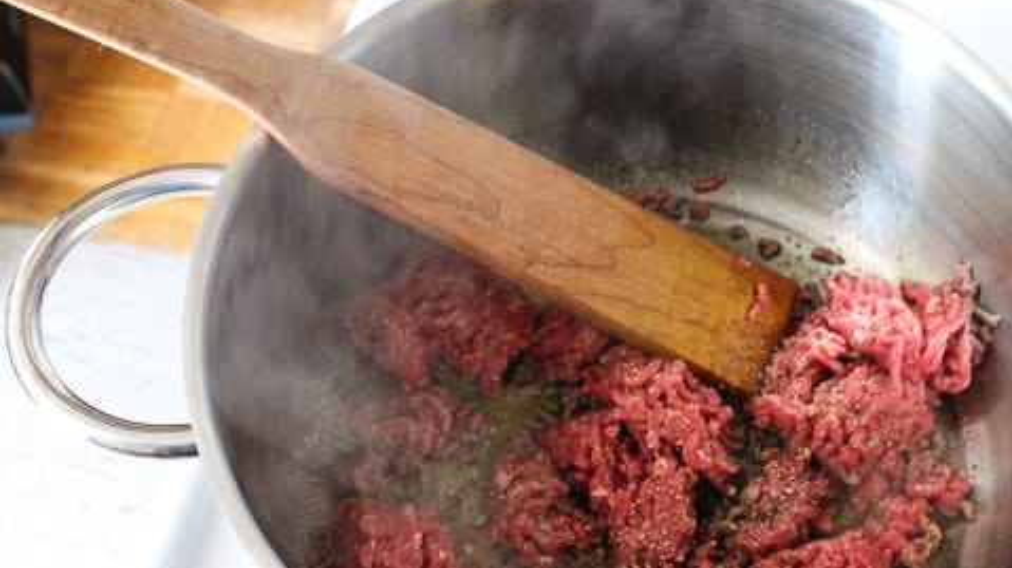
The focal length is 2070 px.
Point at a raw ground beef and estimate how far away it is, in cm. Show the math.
Pixel: (649, 503)
Endpoints: (339, 516), (966, 490)
Apparent size = √((966 − 339)² + (516 − 490)²) = 628 px
Actual size ≈ 17.8 cm
Depth = focal length × actual size ÷ apparent size = 2070 × 17.8 ÷ 628 = 58.7 cm
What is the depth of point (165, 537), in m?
0.565
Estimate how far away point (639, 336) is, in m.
0.596
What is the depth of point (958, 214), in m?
0.613
